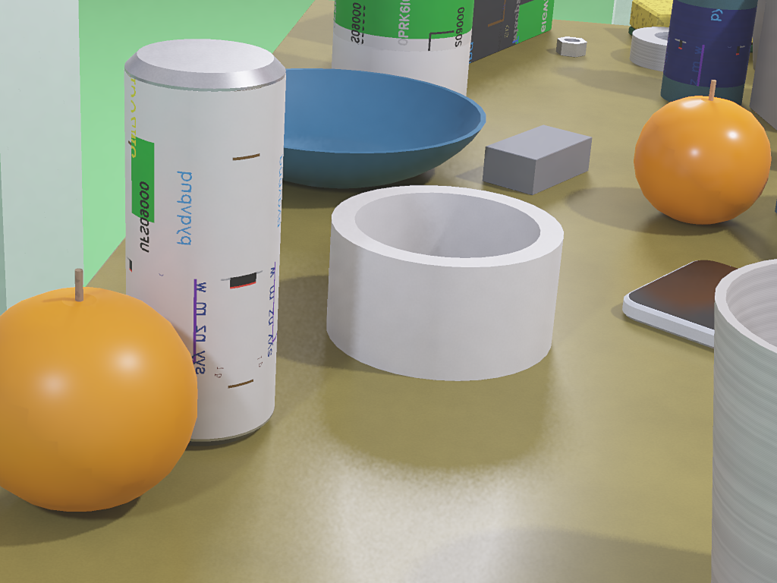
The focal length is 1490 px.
Q1. Say whether the bowl near column 370, row 126 sits closer to the lens than the can near column 209, row 216 does.
[1] No
[2] Yes
A1. [1]

Q2. Looking at this photo, what's the depth of point column 675, row 134?
[1] 29 inches
[2] 63 inches
A2. [1]

Q3. Tell me the distance from the viewpoint to the nut near column 571, row 46.
[1] 43 inches
[2] 22 inches
[3] 11 inches
A3. [1]

Q4. How far would I have to move to get from point column 290, row 495 to the bowl near column 370, row 126 in a straight line?
[1] 2 inches
[2] 4 inches
[3] 16 inches
[4] 8 inches
A4. [3]

Q5. Does point column 12, row 405 lie beyond 10 inches of the camera?
[1] Yes
[2] No
A5. [1]

Q6. Which one is less deep in the scene, point column 530, row 29 or point column 290, row 495?
[1] point column 290, row 495
[2] point column 530, row 29
A6. [1]

Q7. Depth to point column 386, row 87, please.
[1] 5 inches
[2] 18 inches
[3] 34 inches
[4] 9 inches
A7. [3]

Q8. Is the camera closer to point column 757, row 306 than to point column 309, row 63?
[1] Yes
[2] No
A8. [1]

